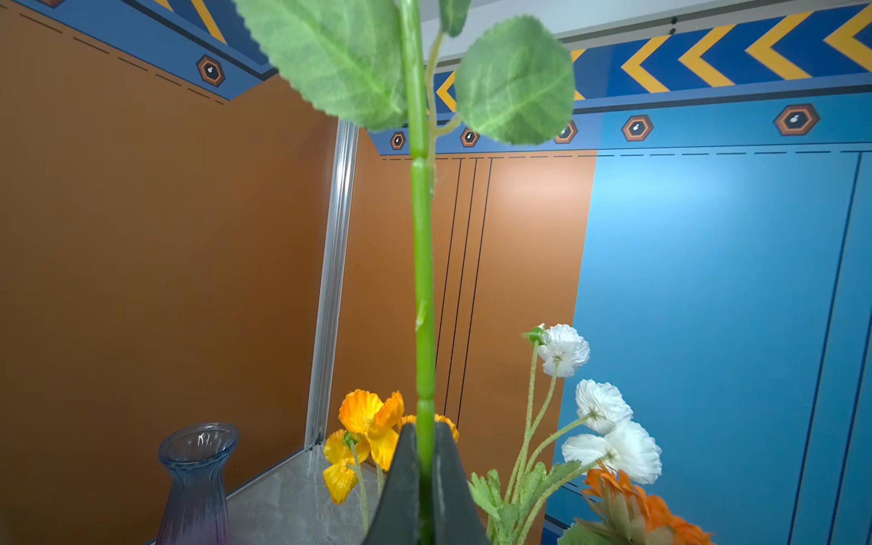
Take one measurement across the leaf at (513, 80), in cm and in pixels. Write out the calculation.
Physical size: about 2.9 cm
Endpoints: (455, 80), (574, 80)
Apparent size = 574 - 455 = 119 px
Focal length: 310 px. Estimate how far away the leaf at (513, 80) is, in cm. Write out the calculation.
Depth = focal length * physical size / apparent size = 310 * 2.9 / 119 = 7.6 cm
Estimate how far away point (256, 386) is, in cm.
72.3
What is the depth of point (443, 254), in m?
0.724
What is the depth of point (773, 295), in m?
0.458
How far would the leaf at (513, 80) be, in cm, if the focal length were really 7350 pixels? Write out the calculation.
Depth = focal length * physical size / apparent size = 7350 * 2.9 / 119 = 179.1 cm
